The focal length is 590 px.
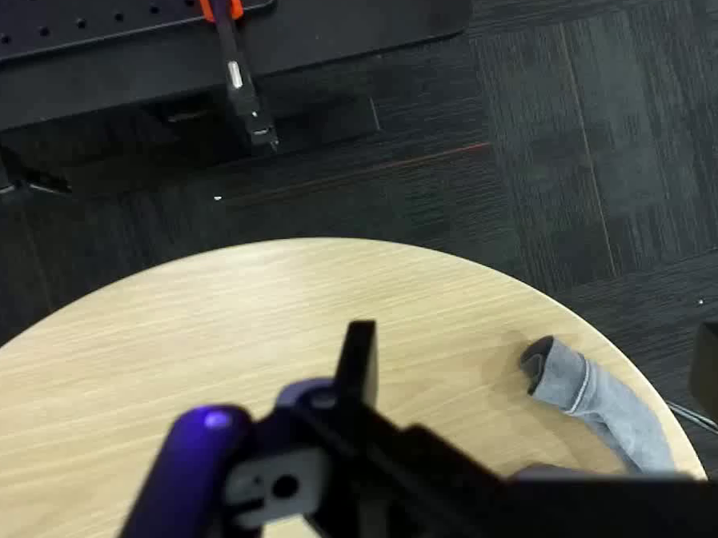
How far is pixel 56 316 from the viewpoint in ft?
1.801

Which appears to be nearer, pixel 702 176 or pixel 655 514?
pixel 655 514

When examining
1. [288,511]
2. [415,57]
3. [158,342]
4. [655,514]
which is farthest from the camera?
[415,57]

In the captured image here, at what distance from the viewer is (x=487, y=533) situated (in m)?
0.072

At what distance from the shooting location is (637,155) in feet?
5.013

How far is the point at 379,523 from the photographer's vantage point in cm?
9.7

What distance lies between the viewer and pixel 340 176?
146.3 cm

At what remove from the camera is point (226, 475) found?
99mm

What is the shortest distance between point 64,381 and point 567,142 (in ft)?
4.348

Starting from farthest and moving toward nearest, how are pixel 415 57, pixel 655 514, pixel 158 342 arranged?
pixel 415 57 > pixel 158 342 > pixel 655 514

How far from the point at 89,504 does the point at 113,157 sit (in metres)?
1.020

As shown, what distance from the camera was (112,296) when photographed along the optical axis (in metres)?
0.554

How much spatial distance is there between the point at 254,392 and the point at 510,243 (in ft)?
3.513

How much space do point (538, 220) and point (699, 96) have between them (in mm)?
583

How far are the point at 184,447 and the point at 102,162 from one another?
4.739ft

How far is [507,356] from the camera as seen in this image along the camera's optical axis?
23.53 inches

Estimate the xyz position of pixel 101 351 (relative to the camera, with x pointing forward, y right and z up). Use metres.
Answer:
(0.556, -0.230, -0.075)

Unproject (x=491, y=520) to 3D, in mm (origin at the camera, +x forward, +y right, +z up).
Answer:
(75, 17, -33)

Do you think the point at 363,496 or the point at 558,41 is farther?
the point at 558,41

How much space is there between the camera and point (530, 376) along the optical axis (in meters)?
0.596

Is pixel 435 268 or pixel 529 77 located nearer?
pixel 435 268

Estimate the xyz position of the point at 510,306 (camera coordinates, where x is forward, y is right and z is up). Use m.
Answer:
(0.596, 0.157, -0.039)

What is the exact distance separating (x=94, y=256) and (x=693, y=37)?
1.638 metres
